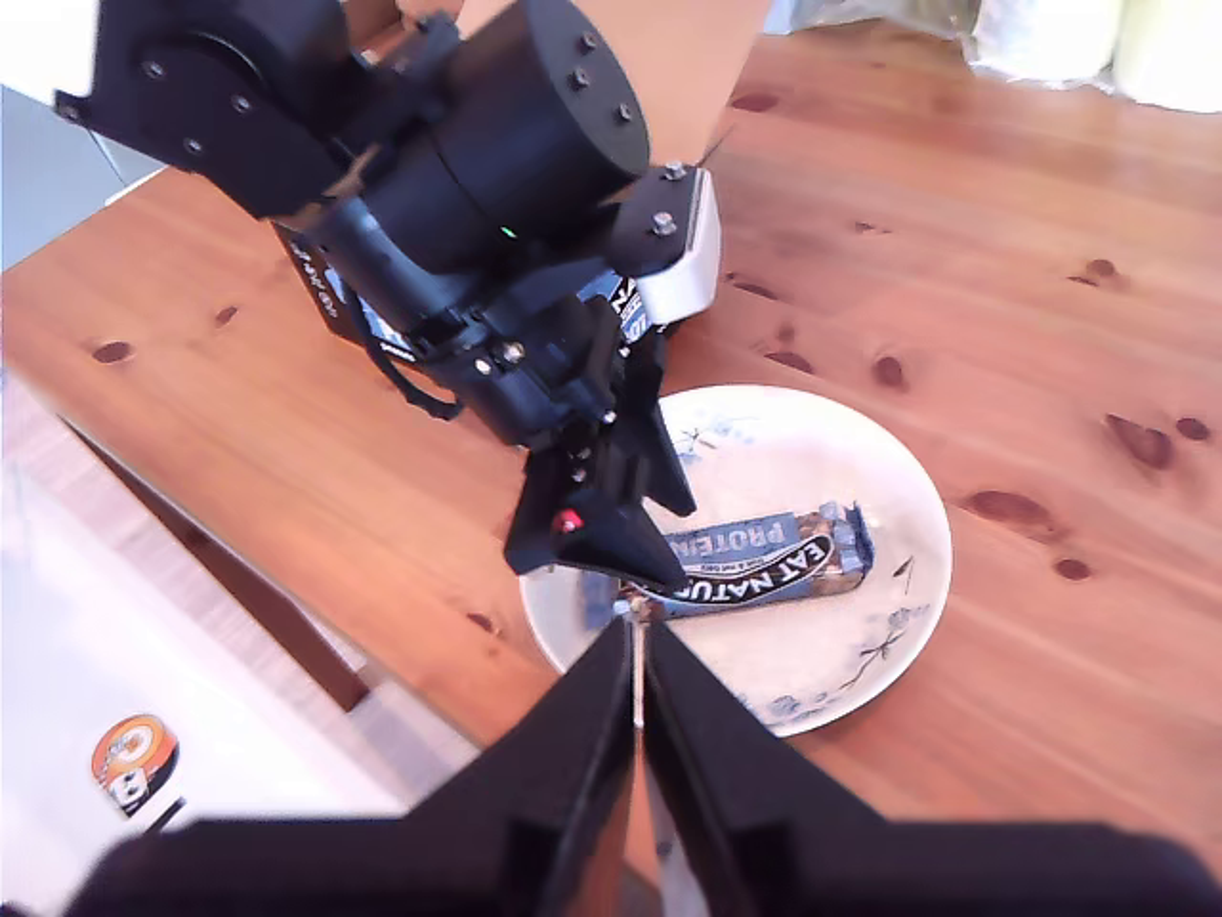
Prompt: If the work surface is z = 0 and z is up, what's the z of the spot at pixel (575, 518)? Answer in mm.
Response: about 130 mm

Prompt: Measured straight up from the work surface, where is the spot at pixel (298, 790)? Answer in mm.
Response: about 18 mm

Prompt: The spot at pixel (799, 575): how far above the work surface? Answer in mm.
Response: about 27 mm

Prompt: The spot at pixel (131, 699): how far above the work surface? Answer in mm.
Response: about 20 mm

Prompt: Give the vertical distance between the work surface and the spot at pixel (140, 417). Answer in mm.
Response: about 0 mm

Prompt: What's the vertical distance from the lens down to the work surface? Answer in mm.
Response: about 367 mm

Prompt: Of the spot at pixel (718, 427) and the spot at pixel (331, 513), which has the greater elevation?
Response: the spot at pixel (718, 427)

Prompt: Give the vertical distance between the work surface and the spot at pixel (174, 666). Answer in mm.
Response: about 18 mm

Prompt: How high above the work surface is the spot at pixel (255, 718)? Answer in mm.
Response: about 16 mm

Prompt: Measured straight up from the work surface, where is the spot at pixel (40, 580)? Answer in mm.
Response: about 20 mm

